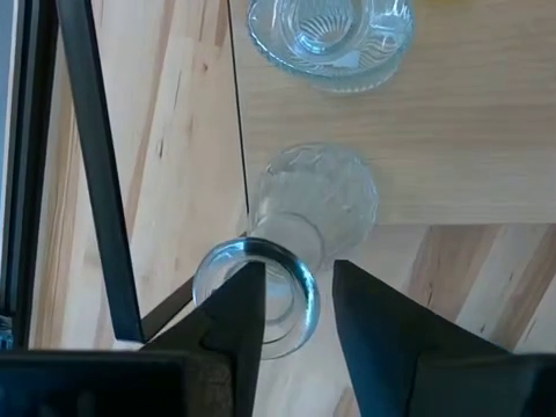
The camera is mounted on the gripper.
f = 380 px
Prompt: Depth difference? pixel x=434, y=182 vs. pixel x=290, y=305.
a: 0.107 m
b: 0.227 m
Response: a: 0.107 m

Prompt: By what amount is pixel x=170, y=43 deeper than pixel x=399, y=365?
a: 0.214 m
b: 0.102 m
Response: a: 0.214 m

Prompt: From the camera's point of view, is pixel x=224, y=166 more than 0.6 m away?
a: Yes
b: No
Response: b: No

